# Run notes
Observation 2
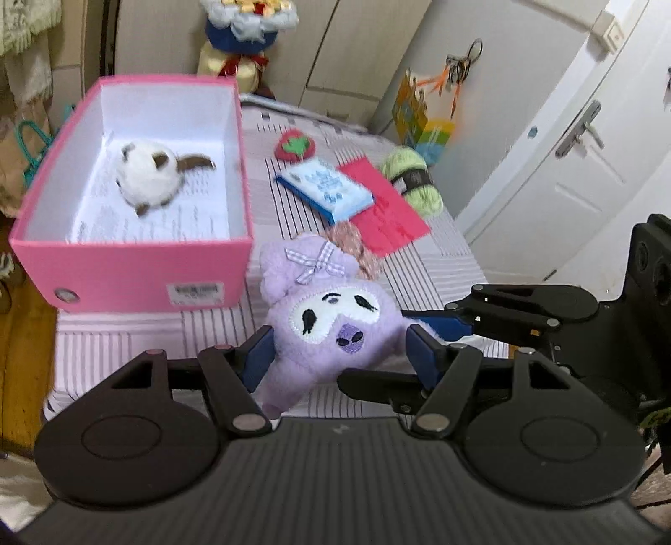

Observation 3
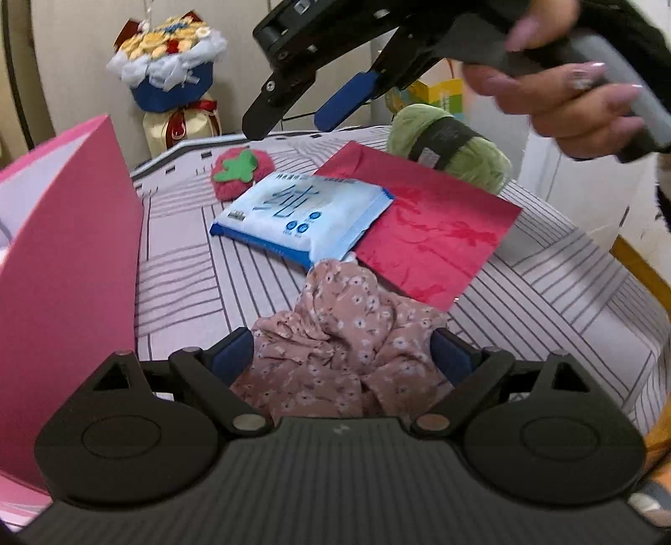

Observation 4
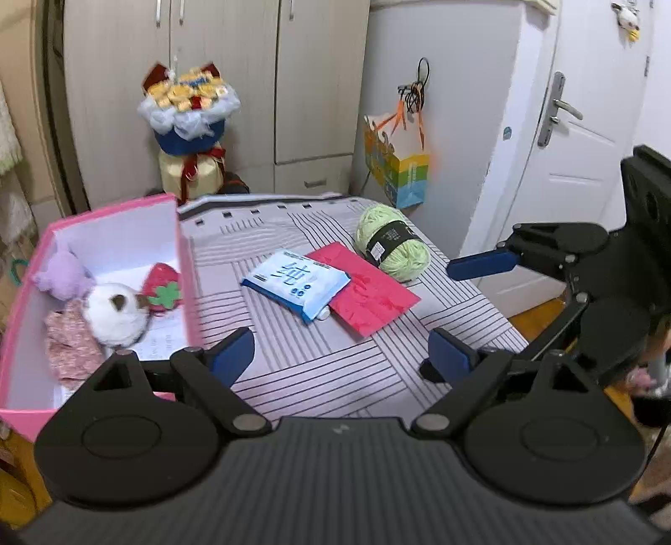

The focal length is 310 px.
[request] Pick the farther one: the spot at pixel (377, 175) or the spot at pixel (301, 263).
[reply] The spot at pixel (377, 175)
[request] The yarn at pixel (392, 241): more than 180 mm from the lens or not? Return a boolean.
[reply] True
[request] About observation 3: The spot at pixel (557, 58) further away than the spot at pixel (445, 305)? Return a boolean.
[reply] False
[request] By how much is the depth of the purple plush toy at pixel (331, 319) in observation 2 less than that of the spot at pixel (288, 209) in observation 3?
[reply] 60 mm
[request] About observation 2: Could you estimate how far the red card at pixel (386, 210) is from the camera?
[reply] Approximately 434 mm
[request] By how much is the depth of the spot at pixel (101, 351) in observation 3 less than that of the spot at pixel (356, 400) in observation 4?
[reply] 185 mm
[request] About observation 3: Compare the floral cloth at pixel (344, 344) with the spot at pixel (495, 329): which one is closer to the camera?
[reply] The floral cloth at pixel (344, 344)
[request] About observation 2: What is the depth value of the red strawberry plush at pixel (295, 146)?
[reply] Approximately 459 mm
